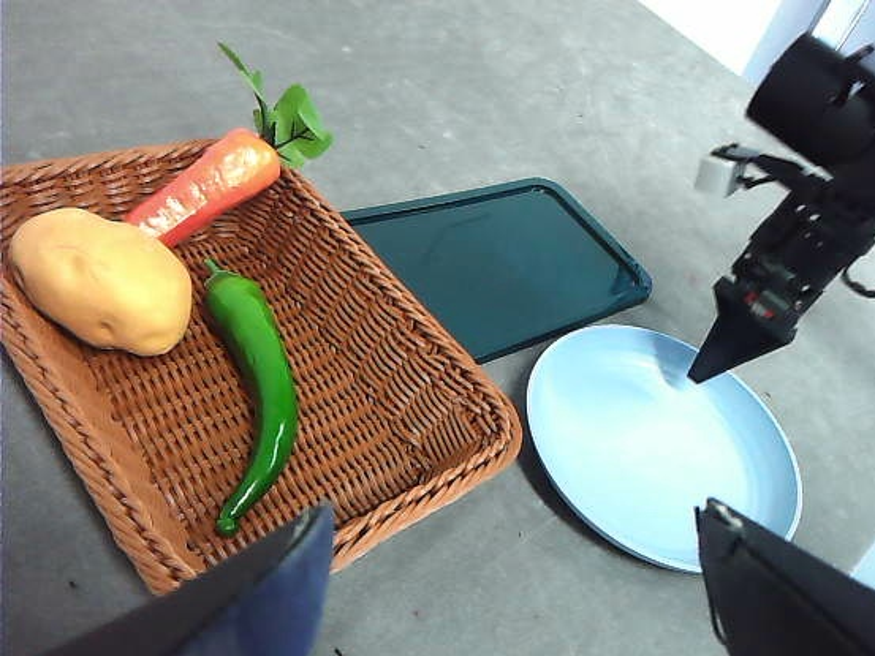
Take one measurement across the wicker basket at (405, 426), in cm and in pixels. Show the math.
True size ≈ 19.9 cm
Edges: (58, 436), (369, 250)
Apparent size = √((369 − 58)² + (436 − 250)²) = 362 px
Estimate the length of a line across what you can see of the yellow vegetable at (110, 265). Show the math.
True size ≈ 6.3 cm
Edges: (70, 330), (135, 227)
Apparent size = √((135 − 70)² + (330 − 227)²) = 122 px
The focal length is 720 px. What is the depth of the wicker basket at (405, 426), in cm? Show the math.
Distance from the camera = focal length × true size ÷ apparent size = 720 × 19.9 ÷ 362 = 39.6 cm
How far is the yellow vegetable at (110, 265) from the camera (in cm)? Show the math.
Distance from the camera = focal length × true size ÷ apparent size = 720 × 6.3 ÷ 122 = 37.2 cm
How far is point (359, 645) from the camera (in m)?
0.353
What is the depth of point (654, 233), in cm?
68.4
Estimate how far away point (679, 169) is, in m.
0.783
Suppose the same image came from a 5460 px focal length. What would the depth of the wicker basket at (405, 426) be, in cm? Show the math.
Distance from the camera = focal length × true size ÷ apparent size = 5460 × 19.9 ÷ 362 = 300.1 cm
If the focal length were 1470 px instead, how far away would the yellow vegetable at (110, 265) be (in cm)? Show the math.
Distance from the camera = focal length × true size ÷ apparent size = 1470 × 6.3 ÷ 122 = 75.9 cm
